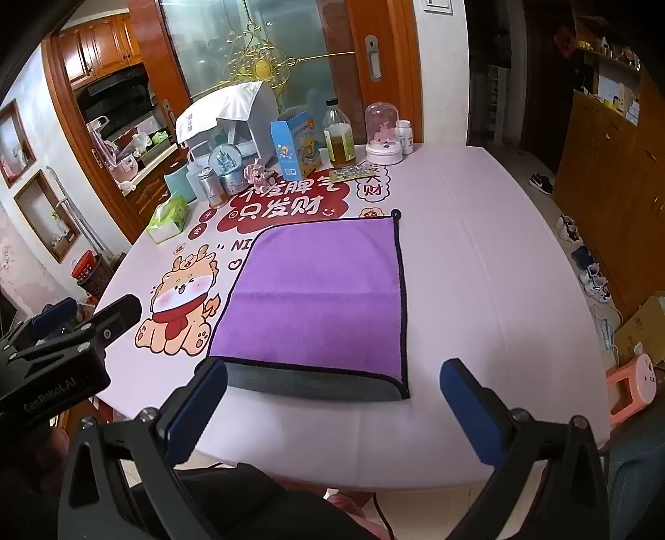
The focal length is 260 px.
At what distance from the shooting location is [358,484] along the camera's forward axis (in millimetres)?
223

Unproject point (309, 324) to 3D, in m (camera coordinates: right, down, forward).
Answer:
(-0.035, 0.057, 0.364)

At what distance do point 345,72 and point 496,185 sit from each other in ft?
1.879

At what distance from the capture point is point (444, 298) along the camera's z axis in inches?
14.04

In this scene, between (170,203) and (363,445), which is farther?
(170,203)

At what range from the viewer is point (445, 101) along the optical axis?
59.6 centimetres

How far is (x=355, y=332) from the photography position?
1.130ft

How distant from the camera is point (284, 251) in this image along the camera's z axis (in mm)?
471

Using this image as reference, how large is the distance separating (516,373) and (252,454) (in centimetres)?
36.3

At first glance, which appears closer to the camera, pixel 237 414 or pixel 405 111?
pixel 237 414

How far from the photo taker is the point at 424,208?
1.615 feet

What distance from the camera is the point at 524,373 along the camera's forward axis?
25.8 centimetres

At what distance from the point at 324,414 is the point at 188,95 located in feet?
3.481

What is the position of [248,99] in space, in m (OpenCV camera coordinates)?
(-0.238, -0.523, 0.543)

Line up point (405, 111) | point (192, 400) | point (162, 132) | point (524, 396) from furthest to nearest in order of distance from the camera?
point (162, 132)
point (405, 111)
point (524, 396)
point (192, 400)

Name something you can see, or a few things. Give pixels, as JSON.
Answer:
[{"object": "pink stool", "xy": [632, 386]}]

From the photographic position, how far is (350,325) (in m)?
0.353

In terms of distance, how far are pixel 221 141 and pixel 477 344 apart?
840 millimetres
